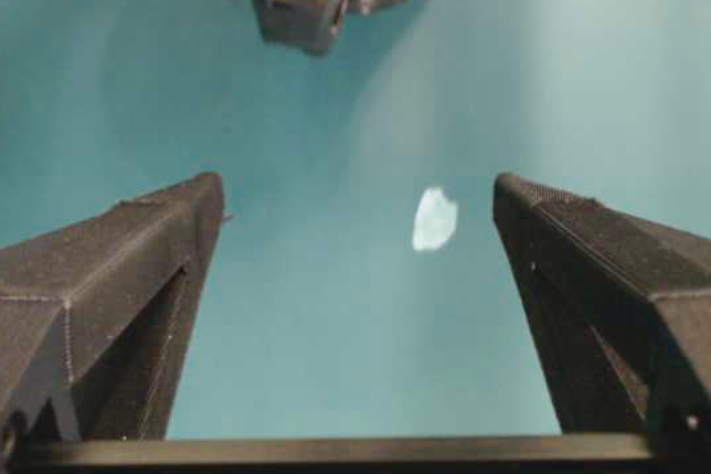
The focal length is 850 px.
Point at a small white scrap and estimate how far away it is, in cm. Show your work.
Position in the image: (435, 227)
Endpoints: (432, 252), (439, 188)
Size in the image = √((439 − 432)² + (252 − 188)²) = 64 px
True size ≈ 1.9 cm
Depth = focal length × true size / size in the image = 850 × 1.9 / 64 = 25.2 cm
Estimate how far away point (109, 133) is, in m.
0.255
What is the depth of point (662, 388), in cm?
9.6
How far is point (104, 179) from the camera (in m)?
0.252
